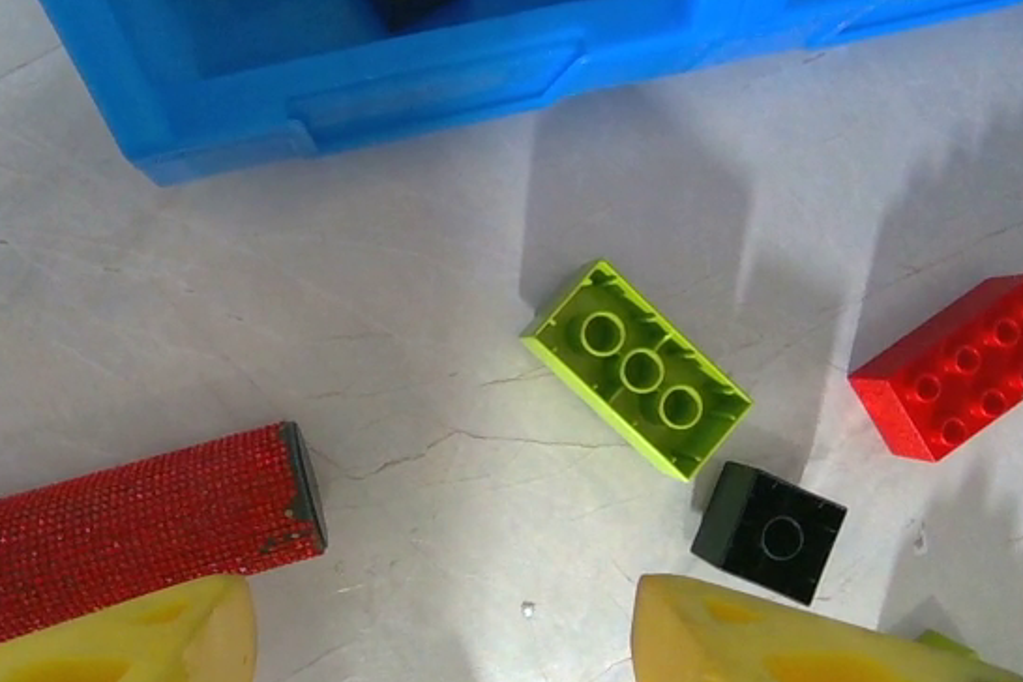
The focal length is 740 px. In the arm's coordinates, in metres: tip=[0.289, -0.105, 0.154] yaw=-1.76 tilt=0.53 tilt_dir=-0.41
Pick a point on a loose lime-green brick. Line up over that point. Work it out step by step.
Loose lime-green brick: pixel (636, 370)
Spot straight below the gripper: (386, 481)
Error right in the picture ≈ 0.073 m
Error up in the picture ≈ 0.032 m
Picture right, in the arm's axes = (cos(yaw), sin(yaw)) = (cos(-1.76), sin(-1.76)) = (-0.188, -0.982)
Picture up, in the arm's axes = (-sin(yaw), cos(yaw)) = (0.982, -0.188)
Move = error right · picture right + error up · picture up = 0.073 · (-0.188, -0.982) + 0.032 · (0.982, -0.188) = (0.018, -0.078) m
Goal = tip + move = (0.289, -0.105) + (0.018, -0.078) = (0.307, -0.183) m
Length of the move = √(0.018² + (-0.078)²) = 0.080 m
Lined up already (within 0.02 m)? 0.080 ≥ 0.02, so no
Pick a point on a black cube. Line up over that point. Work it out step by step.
Black cube: pixel (770, 533)
Spot straight below the gripper: (386, 481)
Error right in the picture ≈ 0.112 m
Error up in the picture ≈ -0.016 m
Picture right, in the arm's axes = (cos(yaw), sin(yaw)) = (cos(-1.76), sin(-1.76)) = (-0.188, -0.982)
Picture up, in the arm's axes = (-sin(yaw), cos(yaw)) = (0.982, -0.188)
Move = error right · picture right + error up · picture up = 0.112 · (-0.188, -0.982) + (-0.016) · (0.982, -0.188) = (-0.037, -0.107) m
Goal = tip + move = (0.289, -0.105) + (-0.037, -0.107) = (0.252, -0.212) m
Length of the move = √((-0.037)² + (-0.107)²) = 0.113 m
Lined up already (within 0.02 m)? 0.113 ≥ 0.02, so no
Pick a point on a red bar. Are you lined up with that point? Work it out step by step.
Red bar: pixel (74, 542)
Spot straight below the gripper: (386, 481)
Error right in the picture ≈ -0.080 m
Error up in the picture ≈ -0.009 m
Picture right, in the arm's axes = (cos(yaw), sin(yaw)) = (cos(-1.76), sin(-1.76)) = (-0.188, -0.982)
Picture up, in the arm's axes = (-sin(yaw), cos(yaw)) = (0.982, -0.188)
Move = error right · picture right + error up · picture up = -0.080 · (-0.188, -0.982) + (-0.009) · (0.982, -0.188) = (0.006, 0.080) m
Goal = tip + move = (0.289, -0.105) + (0.006, 0.080) = (0.295, -0.025) m
Length of the move = √(0.006² + 0.080²) = 0.080 m
Lined up (within 0.02 m)? 0.080 ≥ 0.02, so no
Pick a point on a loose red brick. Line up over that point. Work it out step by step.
Loose red brick: pixel (958, 364)
Spot straight below the gripper: (386, 481)
Error right in the picture ≈ 0.177 m
Error up in the picture ≈ 0.033 m
Picture right, in the arm's axes = (cos(yaw), sin(yaw)) = (cos(-1.76), sin(-1.76)) = (-0.188, -0.982)
Picture up, in the arm's axes = (-sin(yaw), cos(yaw)) = (0.982, -0.188)
Move = error right · picture right + error up · picture up = 0.177 · (-0.188, -0.982) + 0.033 · (0.982, -0.188) = (-0.001, -0.180) m
Goal = tip + move = (0.289, -0.105) + (-0.001, -0.180) = (0.288, -0.285) m
Length of the move = √((-0.001)² + (-0.180)²) = 0.180 m
Lined up already (within 0.02 m)? 0.180 ≥ 0.02, so no
